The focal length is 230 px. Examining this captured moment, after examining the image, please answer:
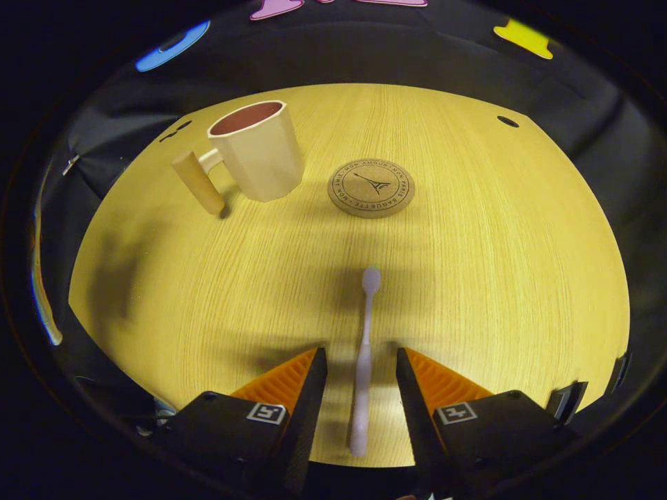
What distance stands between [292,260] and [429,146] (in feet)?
0.788

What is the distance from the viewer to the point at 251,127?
5.75 inches

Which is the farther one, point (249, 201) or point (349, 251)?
point (249, 201)

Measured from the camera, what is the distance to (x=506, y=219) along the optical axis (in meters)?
0.181

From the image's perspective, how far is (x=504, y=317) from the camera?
137 mm

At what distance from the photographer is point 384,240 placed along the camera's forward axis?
189 millimetres

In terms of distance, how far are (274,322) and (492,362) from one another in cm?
18.1

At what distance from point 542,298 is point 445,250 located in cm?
11.8

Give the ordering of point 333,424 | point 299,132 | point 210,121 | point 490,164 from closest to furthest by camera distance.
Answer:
1. point 333,424
2. point 490,164
3. point 299,132
4. point 210,121

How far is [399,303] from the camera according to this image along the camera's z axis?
0.160 meters

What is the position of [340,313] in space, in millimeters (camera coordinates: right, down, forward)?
(5, 55, 163)

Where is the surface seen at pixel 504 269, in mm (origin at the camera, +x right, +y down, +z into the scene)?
(152, 19, 157)

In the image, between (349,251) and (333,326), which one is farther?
(349,251)

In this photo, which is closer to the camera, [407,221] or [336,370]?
[336,370]

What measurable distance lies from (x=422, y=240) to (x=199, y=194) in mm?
207

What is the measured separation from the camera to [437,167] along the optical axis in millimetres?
228

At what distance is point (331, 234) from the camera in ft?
0.655

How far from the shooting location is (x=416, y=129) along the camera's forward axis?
0.274 m

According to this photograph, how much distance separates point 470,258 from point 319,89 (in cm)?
54.5

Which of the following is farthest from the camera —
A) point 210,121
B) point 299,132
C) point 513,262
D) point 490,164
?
point 210,121

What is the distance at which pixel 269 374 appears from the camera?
104 millimetres

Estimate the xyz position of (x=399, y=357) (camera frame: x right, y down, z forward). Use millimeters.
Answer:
(41, 79, 124)

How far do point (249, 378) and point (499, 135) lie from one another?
0.515 metres
